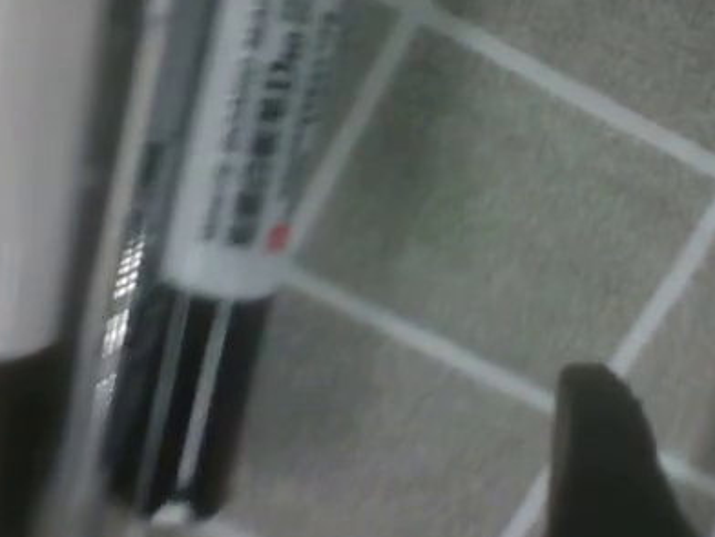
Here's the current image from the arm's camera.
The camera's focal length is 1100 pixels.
Q1. In this picture, how far from the camera is the spot at (75, 242) (metres)? No need to be exact.
A1. 0.15 m

Q2. Depth to the spot at (225, 161), please. I need it in metres. No need to be exact.
A2. 0.15 m

Q3. What's the depth to the spot at (396, 53) (metres)? No need to be exact.
A3. 0.15 m

